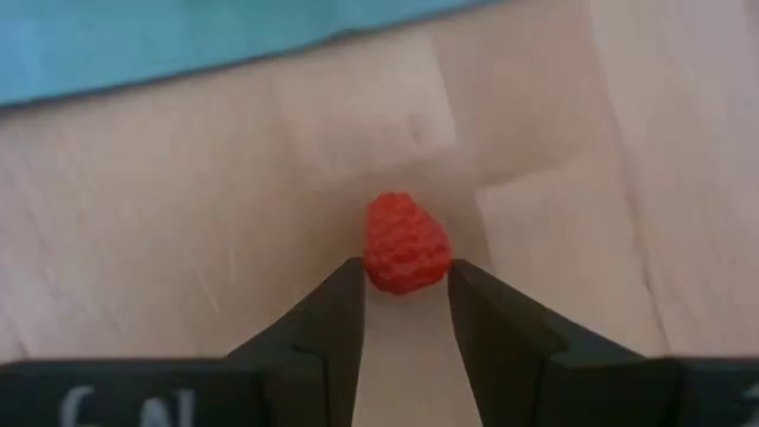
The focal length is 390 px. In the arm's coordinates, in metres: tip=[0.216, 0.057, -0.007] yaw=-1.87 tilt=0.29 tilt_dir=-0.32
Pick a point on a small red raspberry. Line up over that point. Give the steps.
Small red raspberry: pixel (406, 242)
Going straight down, the gripper lands at: (415, 276)
Offset right in the picture ~ -0.003 m
Offset up in the picture ~ 0.011 m
Picture right, in the arm's axes = (cos(yaw), sin(yaw)) = (cos(-1.87), sin(-1.87)) = (-0.295, -0.956)
Picture up, in the arm's axes = (-sin(yaw), cos(yaw)) = (0.956, -0.295)
Move = offset right * picture right + offset up * picture up = -0.003 * (-0.295, -0.956) + 0.011 * (0.956, -0.295) = (0.011, 0.000) m
New position = tip + move = (0.216, 0.057) + (0.011, 0.000) = (0.227, 0.057) m
Distance to move = sqrt(0.011**2 + 0.000**2) = 0.011 m
Already lined up (within 0.02 m)? 0.011 < 0.02, so yes
